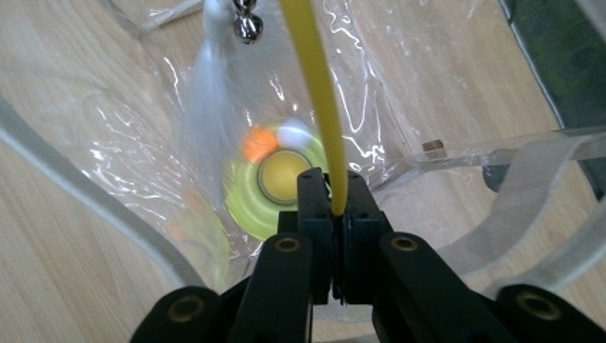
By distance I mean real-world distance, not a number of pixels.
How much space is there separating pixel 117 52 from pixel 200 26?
0.257ft

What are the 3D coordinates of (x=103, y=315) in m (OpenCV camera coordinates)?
(-0.178, 0.129, 0.275)

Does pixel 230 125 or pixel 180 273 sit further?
pixel 230 125

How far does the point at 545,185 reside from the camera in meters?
0.141

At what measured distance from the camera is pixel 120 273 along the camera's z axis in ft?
0.911

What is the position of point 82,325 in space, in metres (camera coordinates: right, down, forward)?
(-0.195, 0.136, 0.273)

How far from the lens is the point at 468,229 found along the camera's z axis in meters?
0.323

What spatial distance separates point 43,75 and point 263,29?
200 millimetres

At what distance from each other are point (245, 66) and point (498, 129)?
27.0cm

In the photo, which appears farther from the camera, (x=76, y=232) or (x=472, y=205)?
(x=472, y=205)

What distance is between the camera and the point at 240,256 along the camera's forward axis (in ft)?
0.957

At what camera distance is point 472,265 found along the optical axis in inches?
5.40

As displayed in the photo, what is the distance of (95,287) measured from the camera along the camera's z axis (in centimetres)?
27.5

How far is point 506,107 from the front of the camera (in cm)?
32.9

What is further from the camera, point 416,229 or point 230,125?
point 416,229

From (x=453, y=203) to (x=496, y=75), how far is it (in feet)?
0.476

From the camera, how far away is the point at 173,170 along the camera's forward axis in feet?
0.938

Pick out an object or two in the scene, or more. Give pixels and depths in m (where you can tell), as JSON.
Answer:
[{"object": "white feather", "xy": [203, 93], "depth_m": 0.290}, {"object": "thin yellow wand", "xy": [315, 86]}, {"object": "small silver bell", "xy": [246, 23]}]
